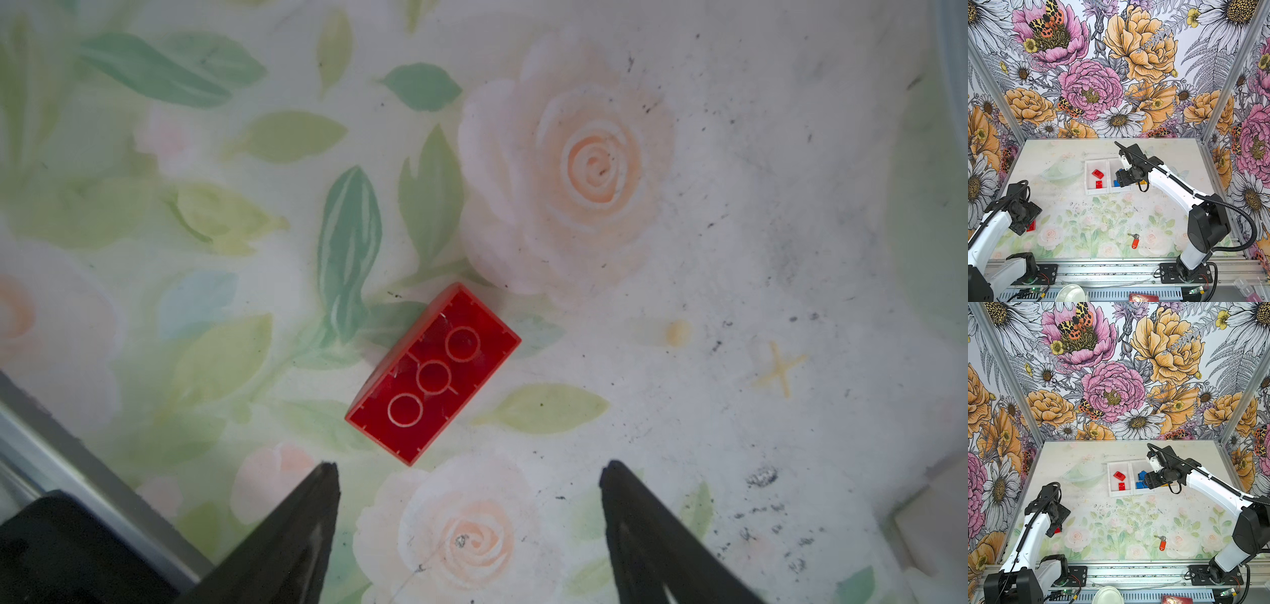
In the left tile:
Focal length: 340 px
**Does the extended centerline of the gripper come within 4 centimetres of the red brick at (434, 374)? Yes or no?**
yes

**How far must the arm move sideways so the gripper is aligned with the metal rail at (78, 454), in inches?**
6.3 inches to the left

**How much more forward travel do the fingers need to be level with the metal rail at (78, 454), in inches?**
1.3 inches

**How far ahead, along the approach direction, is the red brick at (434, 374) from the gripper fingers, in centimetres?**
3.7 centimetres

